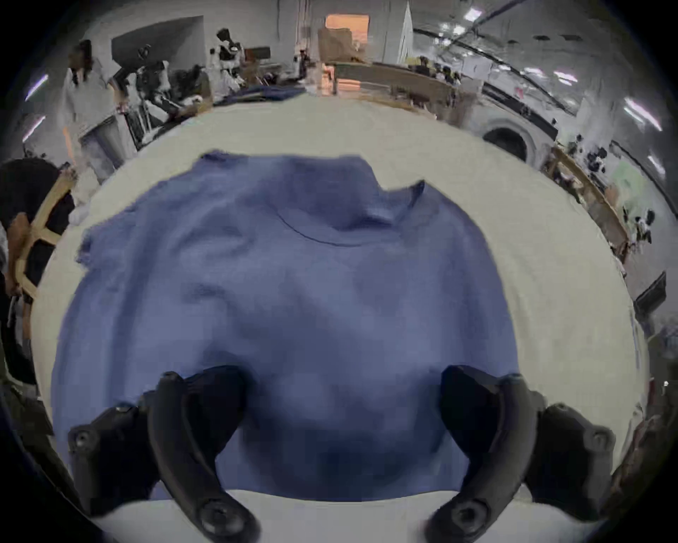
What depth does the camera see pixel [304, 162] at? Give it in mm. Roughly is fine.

Pixel [304, 162] lies at roughly 177mm from the camera.

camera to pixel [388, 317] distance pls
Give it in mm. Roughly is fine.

The depth of pixel [388, 317] is 133mm.

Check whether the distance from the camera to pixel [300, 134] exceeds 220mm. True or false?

true

